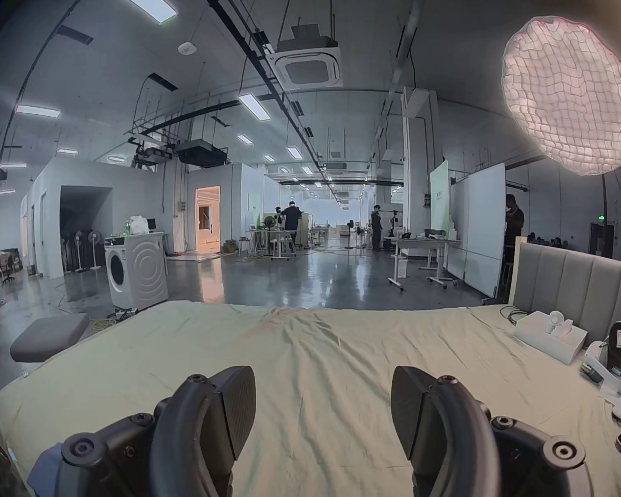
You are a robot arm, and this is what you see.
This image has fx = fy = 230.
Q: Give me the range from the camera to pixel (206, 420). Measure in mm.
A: 58 mm.
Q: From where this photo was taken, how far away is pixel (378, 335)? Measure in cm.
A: 73.8 cm.
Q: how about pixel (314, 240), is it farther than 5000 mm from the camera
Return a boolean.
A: True
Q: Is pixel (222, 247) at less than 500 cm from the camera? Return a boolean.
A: False
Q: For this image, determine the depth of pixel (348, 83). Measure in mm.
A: 5136 mm.
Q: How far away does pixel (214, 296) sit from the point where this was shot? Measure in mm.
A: 2869 mm.
